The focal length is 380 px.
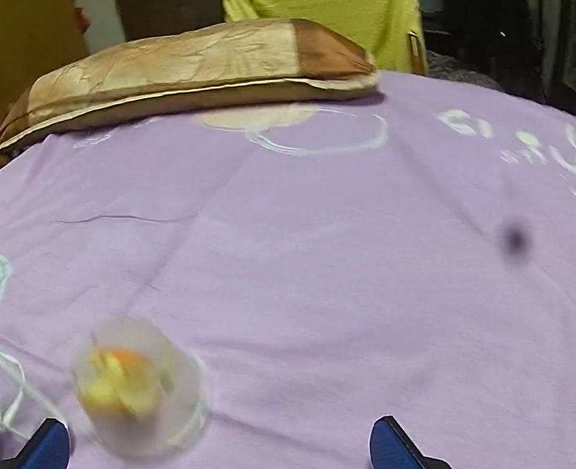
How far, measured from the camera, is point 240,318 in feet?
0.61

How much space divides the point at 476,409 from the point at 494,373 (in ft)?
0.07

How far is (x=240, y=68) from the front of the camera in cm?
46.4

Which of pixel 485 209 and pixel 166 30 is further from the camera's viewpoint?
pixel 166 30

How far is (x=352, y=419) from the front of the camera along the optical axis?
138 millimetres

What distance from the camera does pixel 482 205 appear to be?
10.48 inches

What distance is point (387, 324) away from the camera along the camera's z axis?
178 mm

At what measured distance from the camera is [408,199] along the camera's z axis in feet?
0.89

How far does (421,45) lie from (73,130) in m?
0.96

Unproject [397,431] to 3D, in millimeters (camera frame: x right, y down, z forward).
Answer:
(35, 56, 98)

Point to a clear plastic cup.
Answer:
[140,389]

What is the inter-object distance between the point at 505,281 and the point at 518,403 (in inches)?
3.20

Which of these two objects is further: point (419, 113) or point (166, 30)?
point (166, 30)

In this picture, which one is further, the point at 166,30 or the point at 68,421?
the point at 166,30

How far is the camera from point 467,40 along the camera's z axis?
1.94 metres

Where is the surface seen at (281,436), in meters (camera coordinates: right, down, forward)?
(-0.001, 0.078, 0.133)

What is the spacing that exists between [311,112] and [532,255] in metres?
0.30

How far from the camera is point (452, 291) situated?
194 mm
